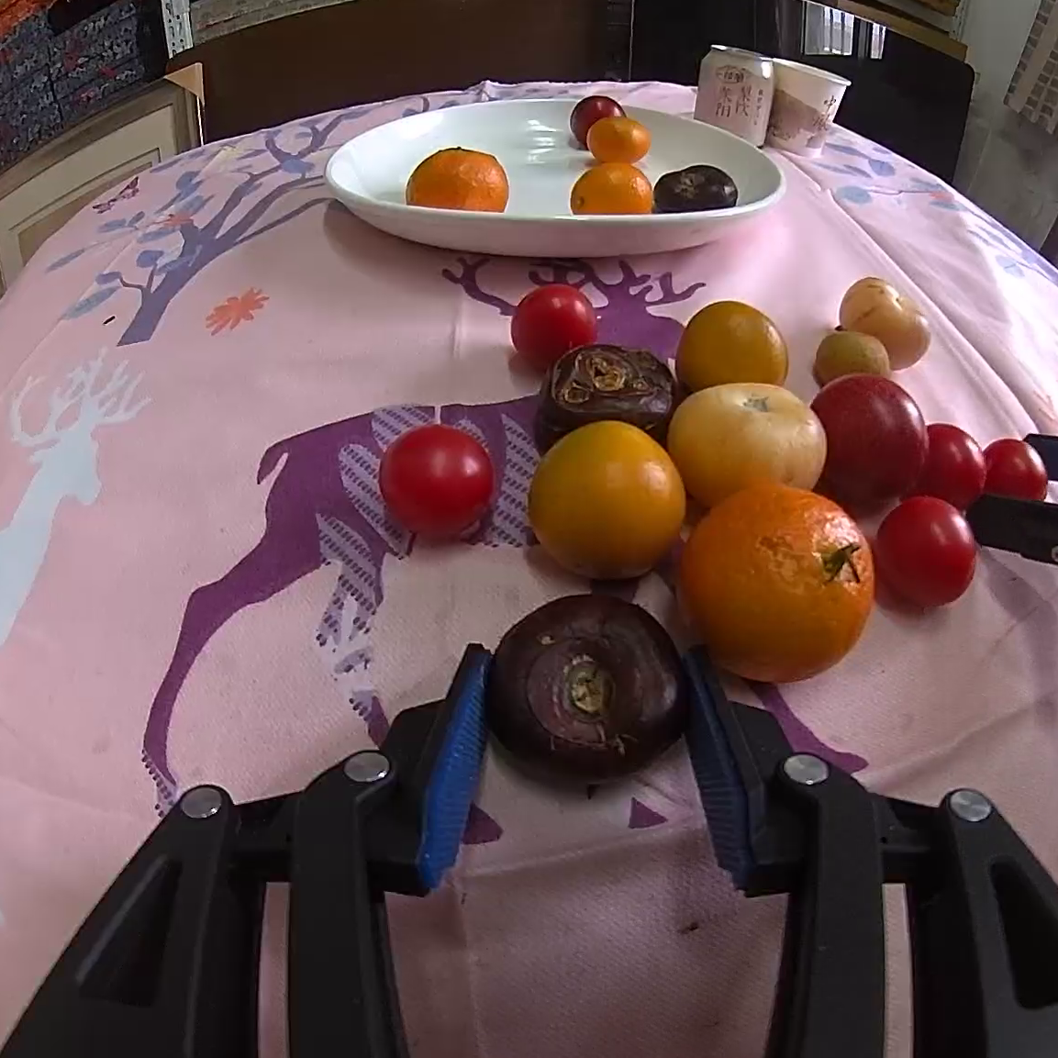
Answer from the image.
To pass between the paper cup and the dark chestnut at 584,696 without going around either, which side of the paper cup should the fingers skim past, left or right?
left
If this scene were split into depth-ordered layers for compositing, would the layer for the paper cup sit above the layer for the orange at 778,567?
no
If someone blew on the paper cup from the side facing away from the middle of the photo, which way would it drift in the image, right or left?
left
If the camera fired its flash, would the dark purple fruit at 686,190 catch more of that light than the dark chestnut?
no
